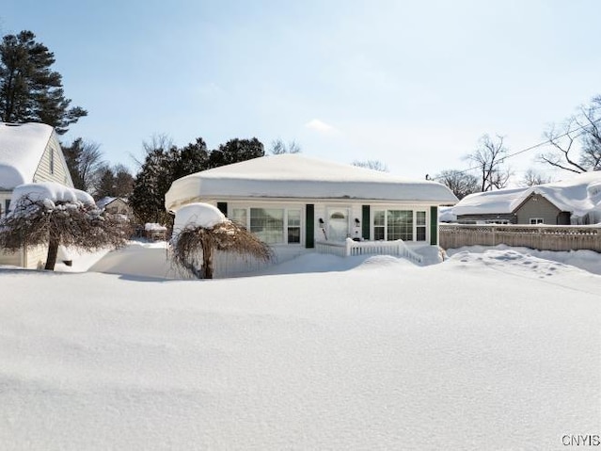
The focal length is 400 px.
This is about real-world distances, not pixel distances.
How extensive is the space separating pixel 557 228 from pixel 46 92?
3740 centimetres

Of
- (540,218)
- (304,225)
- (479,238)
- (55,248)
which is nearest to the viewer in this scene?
(55,248)

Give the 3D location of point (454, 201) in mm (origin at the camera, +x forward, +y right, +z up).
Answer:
(14780, 5642, 860)

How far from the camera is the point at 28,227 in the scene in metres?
8.54

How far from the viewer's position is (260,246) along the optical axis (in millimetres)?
11514

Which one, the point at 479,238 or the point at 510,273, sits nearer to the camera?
the point at 510,273

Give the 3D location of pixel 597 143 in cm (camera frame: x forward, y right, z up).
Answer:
(4032, 2964, 816)

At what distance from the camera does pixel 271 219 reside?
1363cm

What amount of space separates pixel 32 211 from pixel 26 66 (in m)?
30.0

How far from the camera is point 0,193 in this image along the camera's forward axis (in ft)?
42.4

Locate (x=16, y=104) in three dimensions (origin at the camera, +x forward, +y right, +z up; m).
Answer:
(32.07, -22.57, 9.64)

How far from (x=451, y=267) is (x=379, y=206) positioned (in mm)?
4155

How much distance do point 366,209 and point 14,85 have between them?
104 feet

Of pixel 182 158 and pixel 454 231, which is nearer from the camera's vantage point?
pixel 454 231

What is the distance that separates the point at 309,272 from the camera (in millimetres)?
10571

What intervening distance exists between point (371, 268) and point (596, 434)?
7.49 metres

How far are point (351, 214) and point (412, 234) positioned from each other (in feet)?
8.36

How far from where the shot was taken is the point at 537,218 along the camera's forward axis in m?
27.1

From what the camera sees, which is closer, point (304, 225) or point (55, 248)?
point (55, 248)

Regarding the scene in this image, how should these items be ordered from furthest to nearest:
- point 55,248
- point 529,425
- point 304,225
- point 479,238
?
point 479,238
point 304,225
point 55,248
point 529,425

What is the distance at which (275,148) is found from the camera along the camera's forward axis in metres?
51.5

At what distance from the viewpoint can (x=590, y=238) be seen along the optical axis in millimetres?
15247

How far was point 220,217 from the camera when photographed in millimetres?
10638
